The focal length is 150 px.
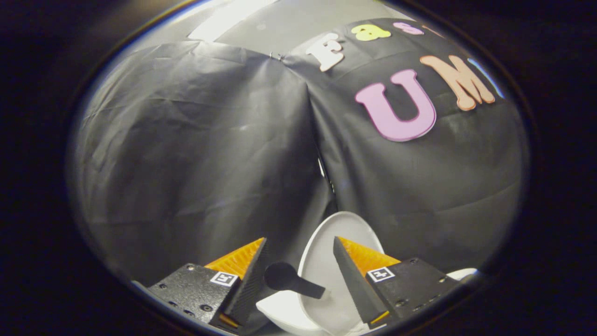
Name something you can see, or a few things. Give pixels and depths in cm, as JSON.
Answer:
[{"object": "black booth wall", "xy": [196, 154], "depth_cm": 33.7}]

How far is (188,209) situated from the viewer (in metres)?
0.273

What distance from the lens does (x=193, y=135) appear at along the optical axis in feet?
1.136

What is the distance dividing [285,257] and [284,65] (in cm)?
128.7

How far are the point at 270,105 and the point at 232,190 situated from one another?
0.432 m

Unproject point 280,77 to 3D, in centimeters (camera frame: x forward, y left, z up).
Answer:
(69.2, 12.5, 61.2)

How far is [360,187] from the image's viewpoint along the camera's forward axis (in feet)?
1.782

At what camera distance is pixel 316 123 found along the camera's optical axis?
27.15 inches

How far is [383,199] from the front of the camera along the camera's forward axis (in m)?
0.485

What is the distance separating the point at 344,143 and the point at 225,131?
46.3cm

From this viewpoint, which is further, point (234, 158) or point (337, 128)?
point (337, 128)

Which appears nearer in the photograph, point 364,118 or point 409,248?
point 409,248

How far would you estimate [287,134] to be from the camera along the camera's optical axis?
1.760 ft

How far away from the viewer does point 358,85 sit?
0.544 metres

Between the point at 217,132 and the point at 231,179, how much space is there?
7.31 inches

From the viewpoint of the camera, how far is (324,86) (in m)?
0.686

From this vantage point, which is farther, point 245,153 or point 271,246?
point 245,153

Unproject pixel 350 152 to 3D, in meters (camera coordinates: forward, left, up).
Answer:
(0.588, -0.192, 0.091)
